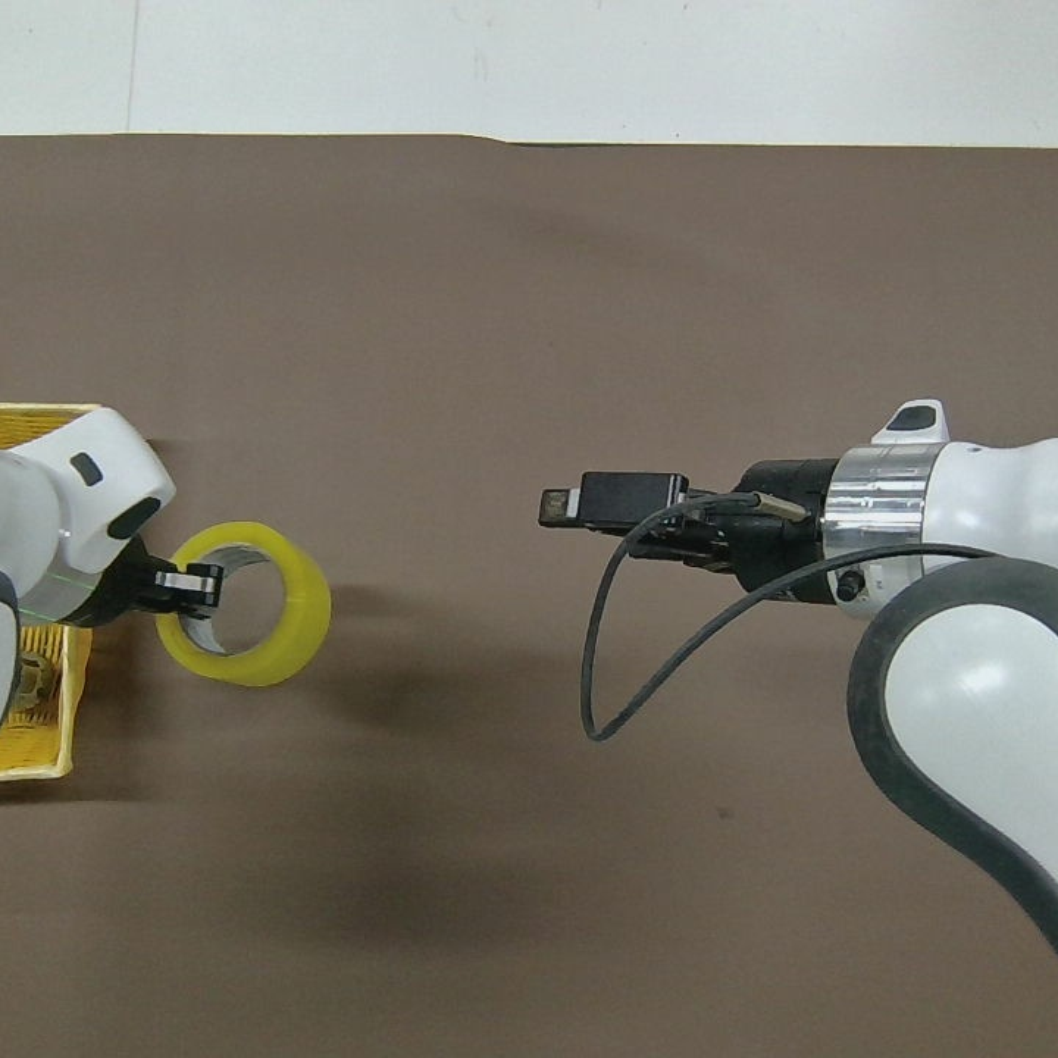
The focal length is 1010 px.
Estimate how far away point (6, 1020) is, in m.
0.812
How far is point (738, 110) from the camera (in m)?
0.941
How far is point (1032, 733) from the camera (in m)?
0.326
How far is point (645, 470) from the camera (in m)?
0.890
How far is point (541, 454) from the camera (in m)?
0.893
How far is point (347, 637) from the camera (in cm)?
86.7
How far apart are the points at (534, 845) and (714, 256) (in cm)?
54.4
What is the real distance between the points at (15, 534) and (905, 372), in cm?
72.1
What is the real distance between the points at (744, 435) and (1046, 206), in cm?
35.8
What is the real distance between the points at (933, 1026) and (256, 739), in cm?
61.0
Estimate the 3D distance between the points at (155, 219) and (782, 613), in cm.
66.9
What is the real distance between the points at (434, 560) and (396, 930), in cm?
30.9
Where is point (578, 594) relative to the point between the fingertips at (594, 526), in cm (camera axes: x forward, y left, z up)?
26.0, 0.3, -5.9
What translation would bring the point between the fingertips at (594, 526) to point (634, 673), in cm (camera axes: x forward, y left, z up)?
24.8, -4.4, -12.6
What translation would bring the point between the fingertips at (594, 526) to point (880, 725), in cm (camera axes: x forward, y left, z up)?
-26.5, -9.1, -7.1
